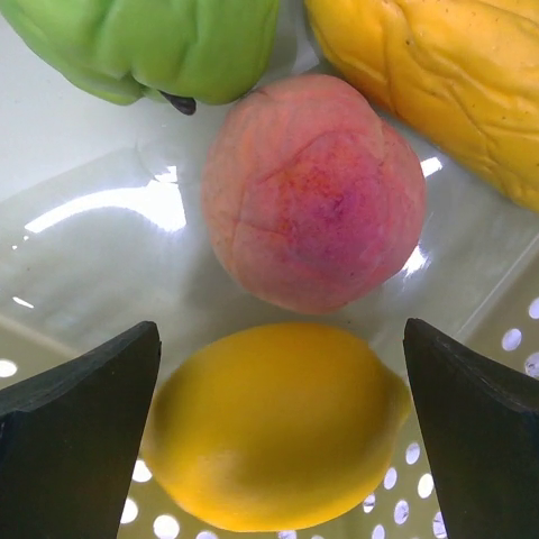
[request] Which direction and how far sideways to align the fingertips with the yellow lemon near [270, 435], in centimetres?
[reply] Left 0.2 centimetres.
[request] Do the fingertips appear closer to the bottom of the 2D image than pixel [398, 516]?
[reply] No.
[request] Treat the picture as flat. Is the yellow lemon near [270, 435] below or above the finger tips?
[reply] Below.
